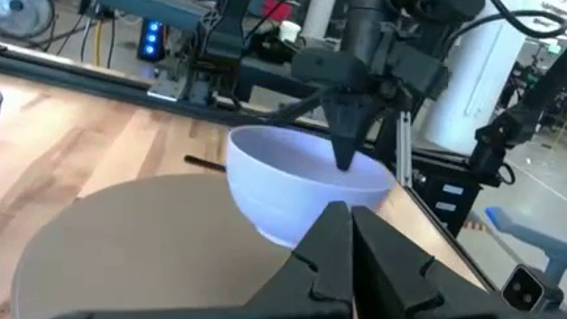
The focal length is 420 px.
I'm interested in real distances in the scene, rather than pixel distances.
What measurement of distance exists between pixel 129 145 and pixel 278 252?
0.205 m

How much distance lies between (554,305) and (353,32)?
1.122 ft

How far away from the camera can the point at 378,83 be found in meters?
0.368

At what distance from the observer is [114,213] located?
0.345 metres

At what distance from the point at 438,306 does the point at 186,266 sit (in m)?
0.278

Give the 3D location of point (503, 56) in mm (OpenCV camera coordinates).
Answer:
(1691, -787, 3095)

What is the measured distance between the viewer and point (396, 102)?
375 mm

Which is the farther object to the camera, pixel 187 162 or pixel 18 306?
pixel 187 162

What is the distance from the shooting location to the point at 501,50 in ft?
10.061

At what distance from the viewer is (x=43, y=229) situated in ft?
1.017

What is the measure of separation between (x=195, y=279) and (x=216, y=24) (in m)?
0.481

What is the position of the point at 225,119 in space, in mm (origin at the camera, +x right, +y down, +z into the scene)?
(-87, -61, 656)

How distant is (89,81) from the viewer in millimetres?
606

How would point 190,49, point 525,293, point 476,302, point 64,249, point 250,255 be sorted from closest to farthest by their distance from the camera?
point 476,302
point 64,249
point 250,255
point 525,293
point 190,49

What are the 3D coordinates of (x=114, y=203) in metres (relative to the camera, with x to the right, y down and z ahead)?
(-0.137, 0.035, 0.356)

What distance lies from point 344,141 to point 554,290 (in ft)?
0.899

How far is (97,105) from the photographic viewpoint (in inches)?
20.28

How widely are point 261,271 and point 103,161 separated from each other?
0.190 metres

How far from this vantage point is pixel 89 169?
0.391 m

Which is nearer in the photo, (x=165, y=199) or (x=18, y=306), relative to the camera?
(x=18, y=306)

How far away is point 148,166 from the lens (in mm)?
426

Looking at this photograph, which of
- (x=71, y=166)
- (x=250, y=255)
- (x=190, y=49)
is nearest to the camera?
(x=250, y=255)

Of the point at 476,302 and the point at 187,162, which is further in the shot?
the point at 187,162
